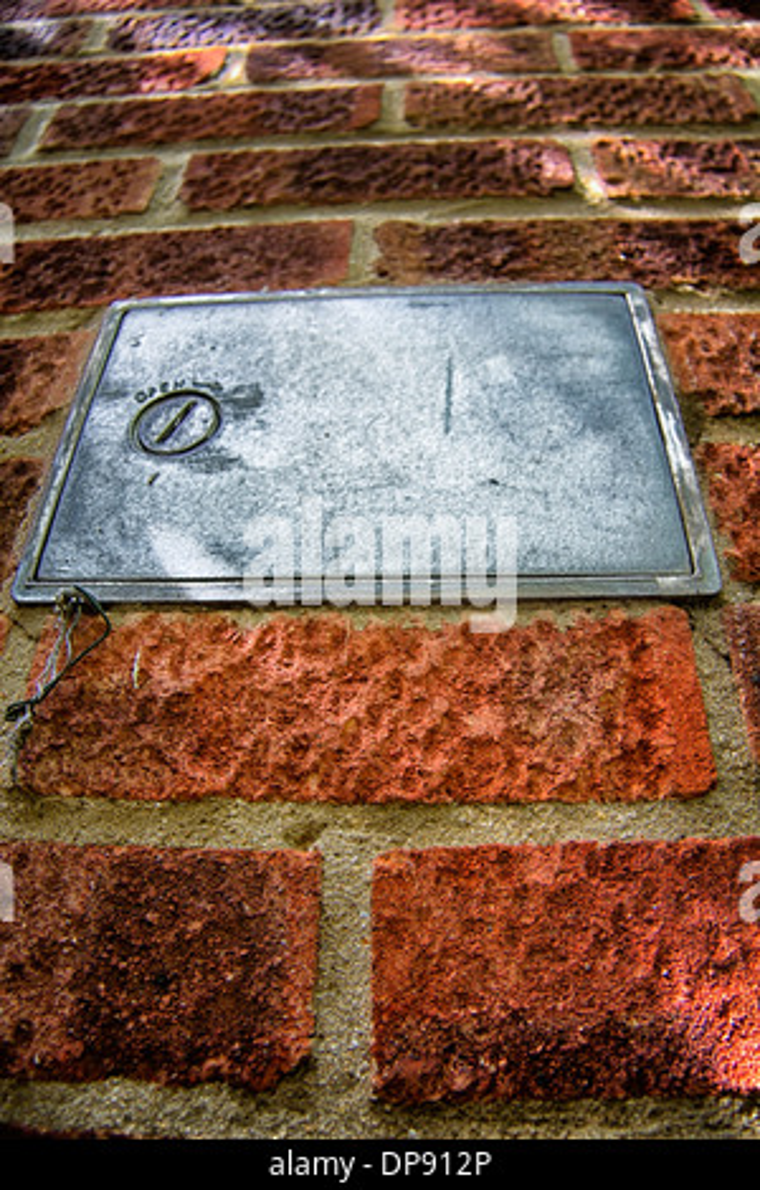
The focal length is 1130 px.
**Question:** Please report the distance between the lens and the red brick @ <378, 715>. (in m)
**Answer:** 0.369 meters

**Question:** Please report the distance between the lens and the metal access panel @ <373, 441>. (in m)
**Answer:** 0.415 meters

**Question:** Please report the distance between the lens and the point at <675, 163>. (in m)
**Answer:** 0.508 meters

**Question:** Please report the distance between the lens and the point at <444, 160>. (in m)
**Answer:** 0.513 meters

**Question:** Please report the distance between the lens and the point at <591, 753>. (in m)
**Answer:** 0.362 meters

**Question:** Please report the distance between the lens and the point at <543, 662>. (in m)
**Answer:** 0.376 meters

